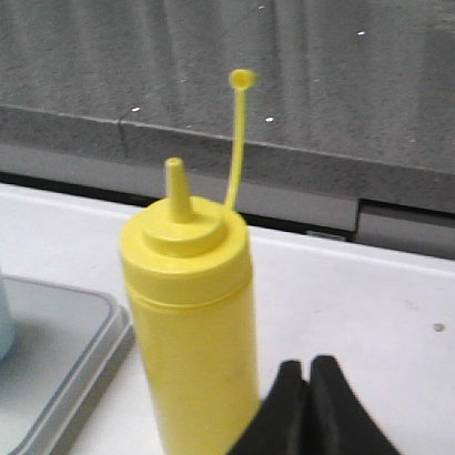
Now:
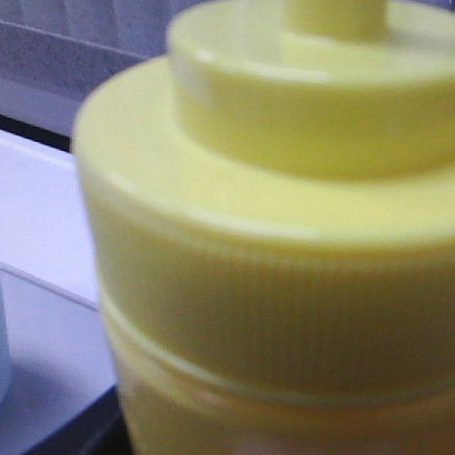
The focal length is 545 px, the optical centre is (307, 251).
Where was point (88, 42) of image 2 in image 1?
out of view
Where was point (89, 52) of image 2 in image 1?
out of view
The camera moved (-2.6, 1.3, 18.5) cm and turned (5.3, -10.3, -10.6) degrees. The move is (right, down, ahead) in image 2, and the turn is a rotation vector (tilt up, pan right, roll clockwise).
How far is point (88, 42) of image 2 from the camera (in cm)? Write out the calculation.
Match in image 1: out of view, so can't triangulate
Estimated depth ≈ 39.6 cm
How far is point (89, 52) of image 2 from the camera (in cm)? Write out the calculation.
Match in image 1: out of view, so can't triangulate
Estimated depth ≈ 39.6 cm
